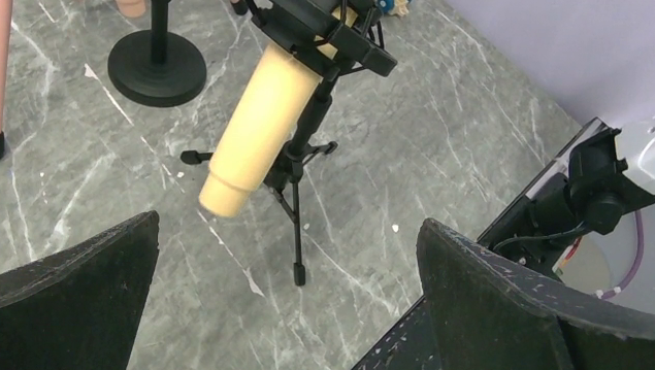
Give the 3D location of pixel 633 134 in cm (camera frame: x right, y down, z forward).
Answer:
(31.1, -5.2, 46.3)

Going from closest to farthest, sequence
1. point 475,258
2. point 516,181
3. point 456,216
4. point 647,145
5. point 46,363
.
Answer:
point 46,363, point 475,258, point 647,145, point 456,216, point 516,181

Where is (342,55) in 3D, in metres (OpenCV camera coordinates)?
(0.007, -0.063, 0.214)

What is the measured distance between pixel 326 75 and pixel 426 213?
35.5 centimetres

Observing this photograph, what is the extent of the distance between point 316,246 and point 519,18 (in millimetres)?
570

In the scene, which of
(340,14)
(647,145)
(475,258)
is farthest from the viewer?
(647,145)

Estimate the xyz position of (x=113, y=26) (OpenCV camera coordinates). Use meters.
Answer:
(-0.260, -0.194, 0.522)

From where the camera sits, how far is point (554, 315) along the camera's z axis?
74 mm

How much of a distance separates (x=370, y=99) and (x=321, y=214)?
200mm

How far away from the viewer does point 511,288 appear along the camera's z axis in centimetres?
9.0

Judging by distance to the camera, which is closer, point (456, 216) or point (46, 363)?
point (46, 363)

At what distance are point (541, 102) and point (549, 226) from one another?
27.3 cm

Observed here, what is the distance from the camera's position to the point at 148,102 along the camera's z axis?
0.482 metres

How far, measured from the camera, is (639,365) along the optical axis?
5.4 centimetres

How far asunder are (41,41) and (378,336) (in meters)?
0.485

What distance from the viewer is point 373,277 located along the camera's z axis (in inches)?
18.74

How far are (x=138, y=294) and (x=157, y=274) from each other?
0.293 m

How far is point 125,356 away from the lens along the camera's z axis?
12.2 cm

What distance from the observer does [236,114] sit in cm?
22.6

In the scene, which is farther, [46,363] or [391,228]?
[391,228]

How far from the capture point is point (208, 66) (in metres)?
0.541

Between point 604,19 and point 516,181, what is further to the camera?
point 604,19

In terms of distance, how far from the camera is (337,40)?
198mm
